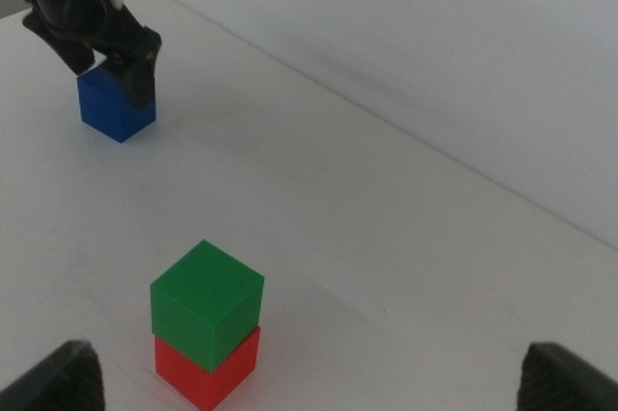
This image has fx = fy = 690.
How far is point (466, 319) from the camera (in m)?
0.554
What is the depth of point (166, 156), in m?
0.642
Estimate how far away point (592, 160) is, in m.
0.613
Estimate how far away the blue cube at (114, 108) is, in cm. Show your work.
True span ≈ 7.1 cm
Endpoints: (77, 83), (143, 128)
Span in the image = sqrt((143 - 77)^2 + (128 - 83)^2) = 80 px
Distance from the camera = focal length * true span / span in the image = 690 * 7.1 / 80 = 61.2 cm
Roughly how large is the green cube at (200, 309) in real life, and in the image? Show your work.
True span ≈ 7.2 cm
Endpoints: (173, 348), (235, 260)
Span in the image = sqrt((235 - 173)^2 + (348 - 260)^2) = 108 px
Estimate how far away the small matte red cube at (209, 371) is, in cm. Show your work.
True span ≈ 6.5 cm
Endpoints: (161, 377), (254, 367)
Span in the image = sqrt((254 - 161)^2 + (377 - 367)^2) = 94 px
Distance from the camera = focal length * true span / span in the image = 690 * 6.5 / 94 = 47.7 cm
